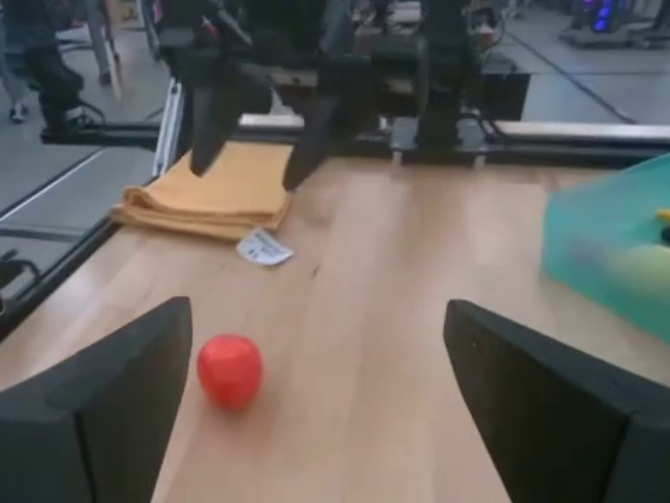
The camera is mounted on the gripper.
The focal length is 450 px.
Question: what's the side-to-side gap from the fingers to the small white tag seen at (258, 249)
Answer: Maybe 3.3 centimetres left.

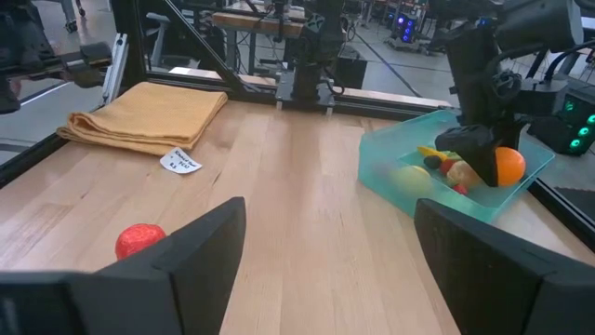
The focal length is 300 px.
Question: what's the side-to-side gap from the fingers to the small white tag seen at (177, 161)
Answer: Maybe 17.7 centimetres left.

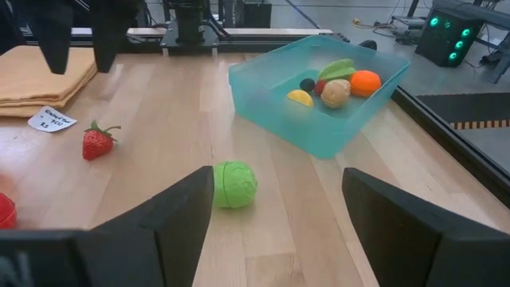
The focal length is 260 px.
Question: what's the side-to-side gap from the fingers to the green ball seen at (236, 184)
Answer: Maybe 2.8 centimetres left.

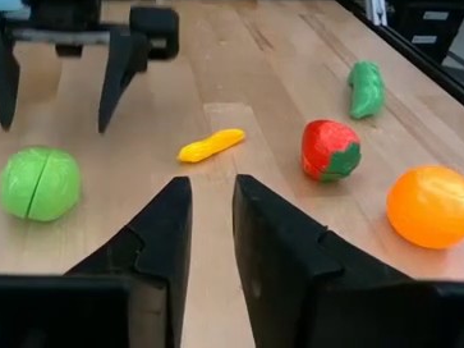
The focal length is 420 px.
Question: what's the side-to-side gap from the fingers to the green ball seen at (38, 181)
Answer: Maybe 9.6 centimetres left.

